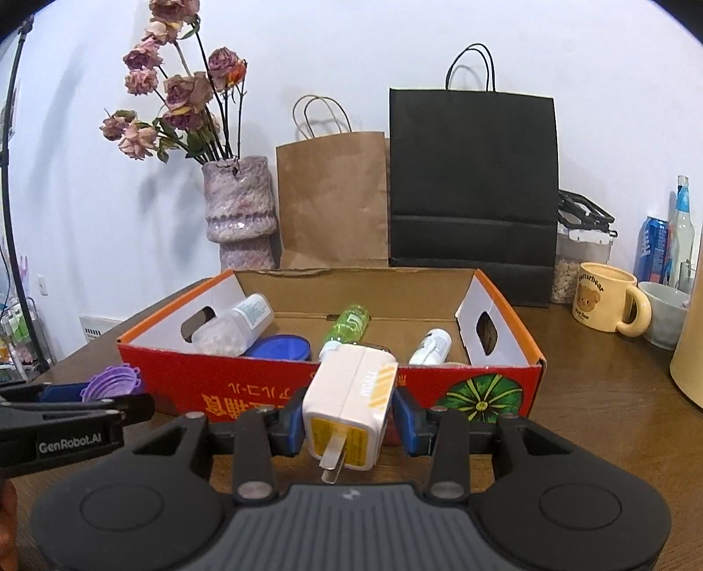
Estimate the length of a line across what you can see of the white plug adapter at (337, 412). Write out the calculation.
True size ≈ 3.1 cm
Endpoints: (302, 405), (386, 422)
Size in the image = √((386 - 302)² + (422 - 405)²) = 86 px
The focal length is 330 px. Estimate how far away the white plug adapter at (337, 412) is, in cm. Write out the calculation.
Distance = focal length × true size / size in the image = 330 × 3.1 / 86 = 11.9 cm
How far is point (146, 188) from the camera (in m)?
0.679
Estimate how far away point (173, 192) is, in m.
0.665
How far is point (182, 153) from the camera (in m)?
0.621
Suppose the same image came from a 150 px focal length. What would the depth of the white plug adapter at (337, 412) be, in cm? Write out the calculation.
Distance = focal length × true size / size in the image = 150 × 3.1 / 86 = 5.4 cm
